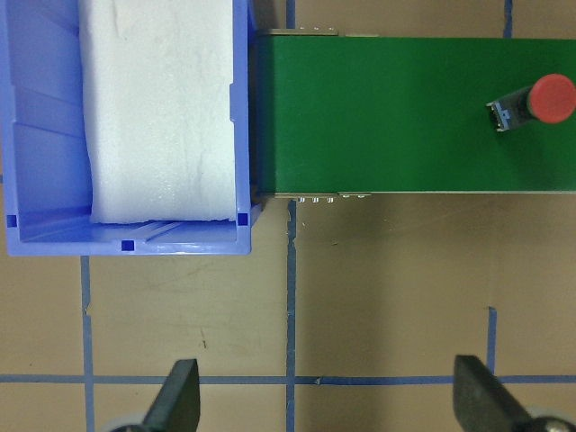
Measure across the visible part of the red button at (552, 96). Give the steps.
True size ≈ 3.7 cm
Edge pixels: (552, 74), (552, 122)
Apparent size = 122 - 74 = 48 px
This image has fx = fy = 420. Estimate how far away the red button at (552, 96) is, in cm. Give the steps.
Distance = focal length · true size / apparent size = 420 · 3.7 / 48 = 32.4 cm
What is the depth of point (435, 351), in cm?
49.6
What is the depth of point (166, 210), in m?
0.445
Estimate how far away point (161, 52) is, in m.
0.432
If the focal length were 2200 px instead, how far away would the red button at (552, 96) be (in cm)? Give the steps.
Distance = focal length · true size / apparent size = 2200 · 3.7 / 48 = 169.6 cm
